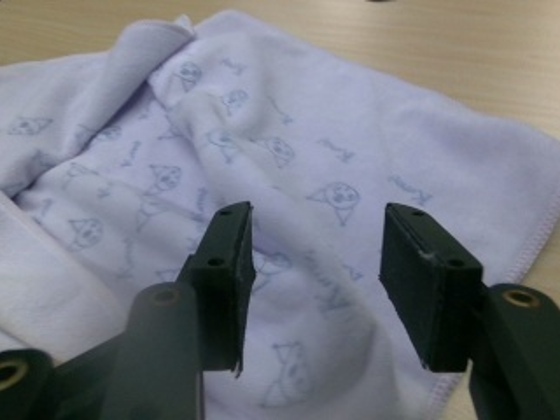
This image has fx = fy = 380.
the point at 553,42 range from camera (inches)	10.5
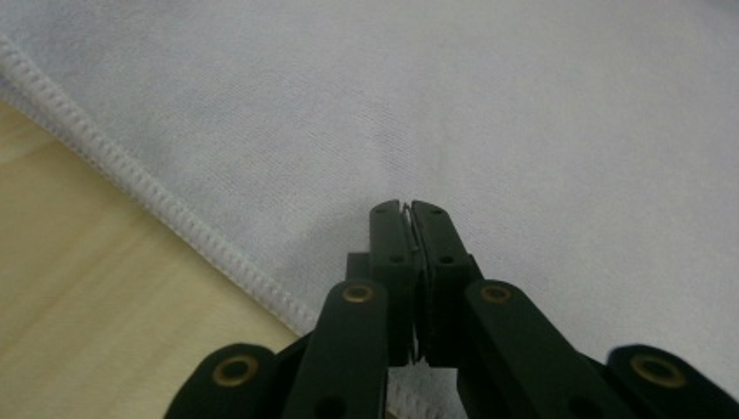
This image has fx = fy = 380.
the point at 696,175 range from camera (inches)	7.7
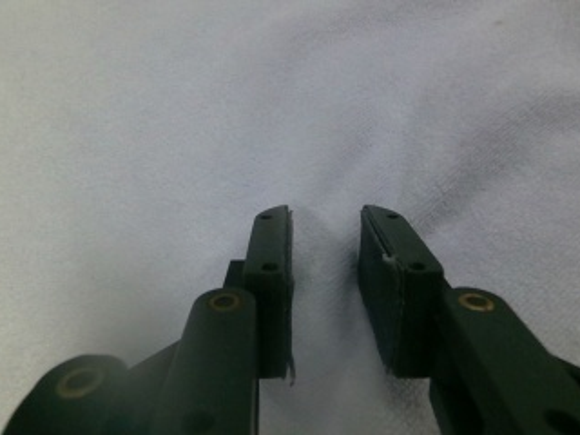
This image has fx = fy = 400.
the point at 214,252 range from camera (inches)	5.3
